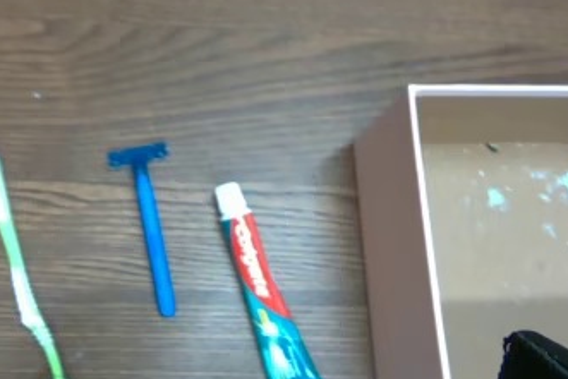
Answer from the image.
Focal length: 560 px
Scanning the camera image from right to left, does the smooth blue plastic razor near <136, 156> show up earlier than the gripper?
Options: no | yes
no
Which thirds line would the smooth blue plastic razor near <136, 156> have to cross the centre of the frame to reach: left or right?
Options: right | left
right
